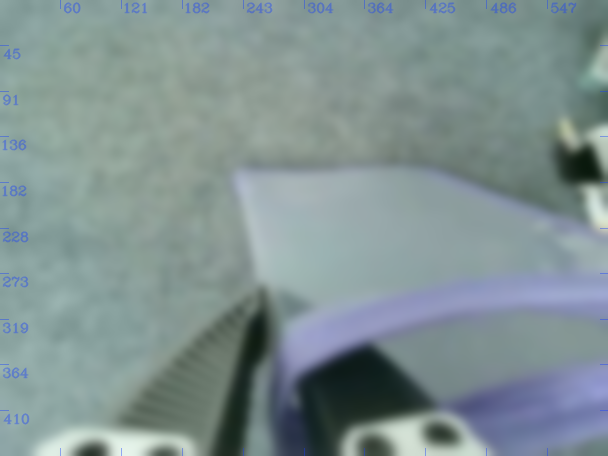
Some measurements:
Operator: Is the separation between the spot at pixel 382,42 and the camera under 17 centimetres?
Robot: no
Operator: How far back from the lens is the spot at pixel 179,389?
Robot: 8.8 centimetres from the camera.
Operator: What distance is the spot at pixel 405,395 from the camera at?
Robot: Maybe 8.5 centimetres.
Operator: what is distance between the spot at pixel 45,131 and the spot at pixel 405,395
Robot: Around 30.7 centimetres.
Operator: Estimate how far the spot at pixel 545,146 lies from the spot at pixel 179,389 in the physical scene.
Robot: It's about 30.6 centimetres.
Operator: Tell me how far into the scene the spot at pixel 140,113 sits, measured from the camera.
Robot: 30.2 centimetres, roughly.
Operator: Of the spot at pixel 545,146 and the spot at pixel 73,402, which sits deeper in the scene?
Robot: The spot at pixel 545,146, I'd say.
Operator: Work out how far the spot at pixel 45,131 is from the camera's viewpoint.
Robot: Roughly 29.7 centimetres.
